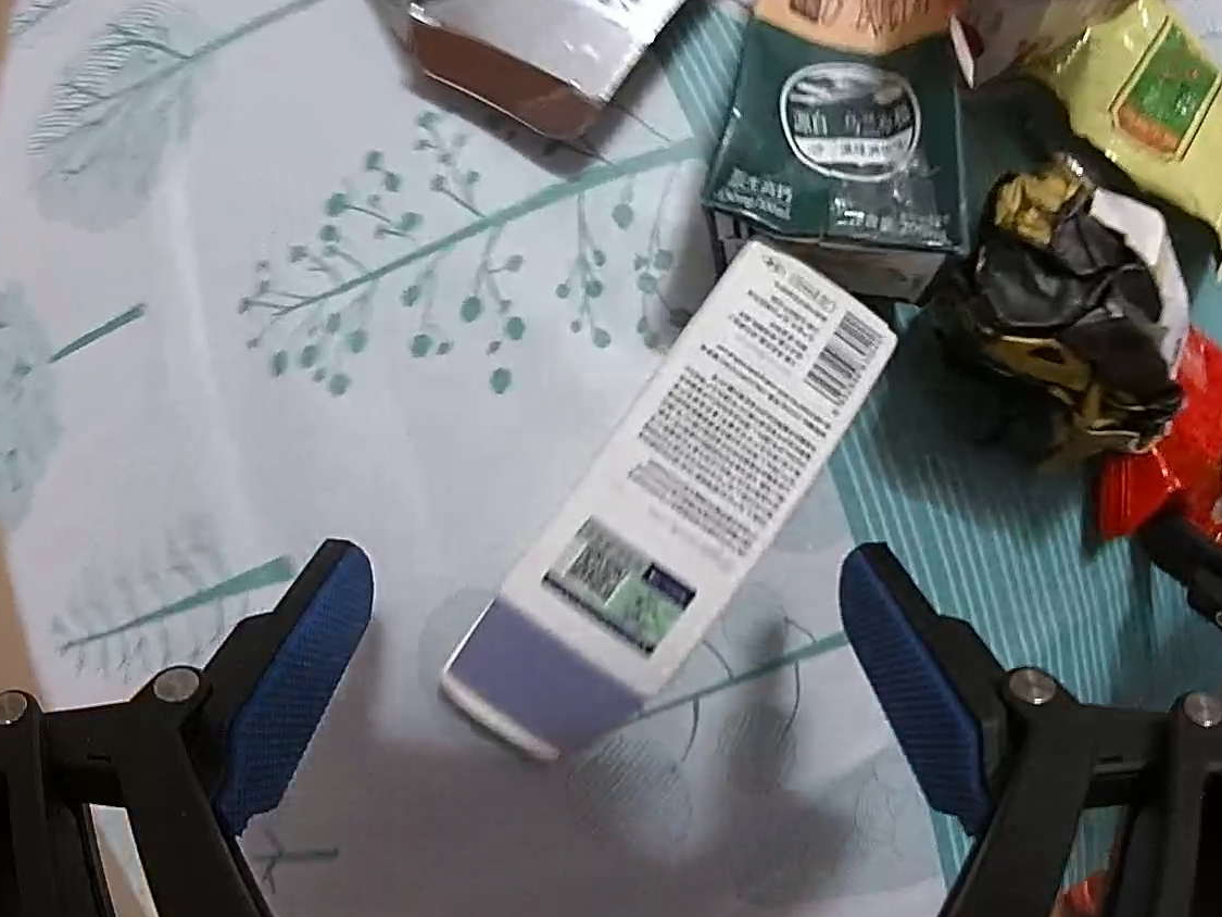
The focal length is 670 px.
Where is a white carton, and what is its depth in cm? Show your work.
Position in the image: (670, 503)
Edges: (595, 460), (751, 571)
Span in pixels = sqrt((751 - 595)^2 + (571 - 460)^2) = 191 px
Physical span ≈ 3.3 cm
Distance = focal length * physical span / span in pixels = 670 * 3.3 / 191 = 11.6 cm
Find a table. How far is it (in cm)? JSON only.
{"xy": [193, 329], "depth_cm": 15.0}
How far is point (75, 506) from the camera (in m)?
0.141
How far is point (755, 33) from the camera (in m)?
0.128
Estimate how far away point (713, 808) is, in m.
0.131
